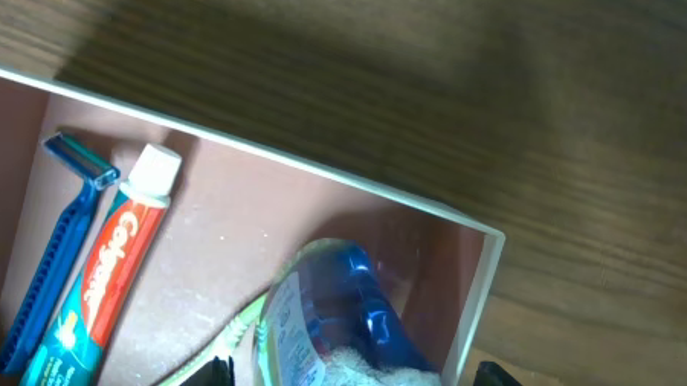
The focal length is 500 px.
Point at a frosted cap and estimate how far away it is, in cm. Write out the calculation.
Pixel: (153, 173)
Endpoints: (145, 194), (163, 147)
Size in the image = √((163 − 145)² + (194 − 147)²) = 50 px
Actual size ≈ 2.2 cm
Distance = focal length × actual size / size in the image = 500 × 2.2 / 50 = 22.0 cm
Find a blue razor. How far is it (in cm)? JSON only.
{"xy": [99, 174], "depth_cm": 20.8}
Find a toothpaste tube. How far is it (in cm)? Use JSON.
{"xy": [58, 376], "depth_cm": 22.7}
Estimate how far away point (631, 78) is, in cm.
22.9
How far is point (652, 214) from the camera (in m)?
0.24
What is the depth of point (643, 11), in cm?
22.5
